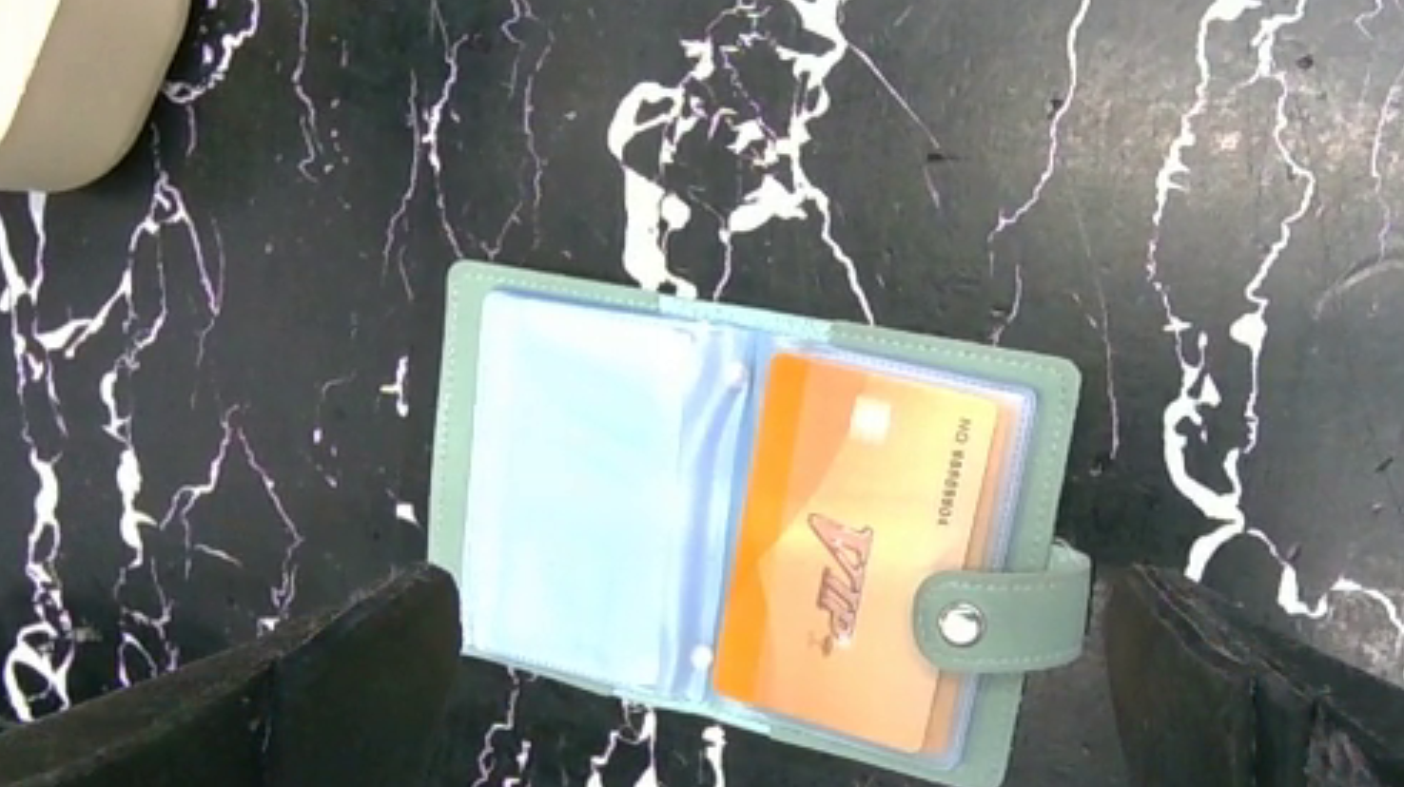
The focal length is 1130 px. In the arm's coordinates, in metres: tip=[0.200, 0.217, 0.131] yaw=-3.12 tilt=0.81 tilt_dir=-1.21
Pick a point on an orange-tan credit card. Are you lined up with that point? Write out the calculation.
Orange-tan credit card: pixel (868, 466)
Spot straight below the gripper: (953, 478)
Error right in the image: about -0.019 m
Error up in the image: about 0.001 m
Image right, in the arm's axes = (cos(yaw), sin(yaw)) = (cos(-3.12), sin(-3.12)) = (-1.000, -0.022)
Image up, in the arm's axes = (-sin(yaw), cos(yaw)) = (0.022, -1.000)
Move = error right * image right + error up * image up = -0.019 * (-1.000, -0.022) + 0.001 * (0.022, -1.000) = (0.019, -0.001) m
Target = tip + move = (0.200, 0.217) + (0.019, -0.001) = (0.219, 0.216) m
Distance to move = sqrt(0.019^2 + (-0.001)^2) = 0.019 m
Lined up (within 0.02 m)? 0.019 < 0.02, so yes
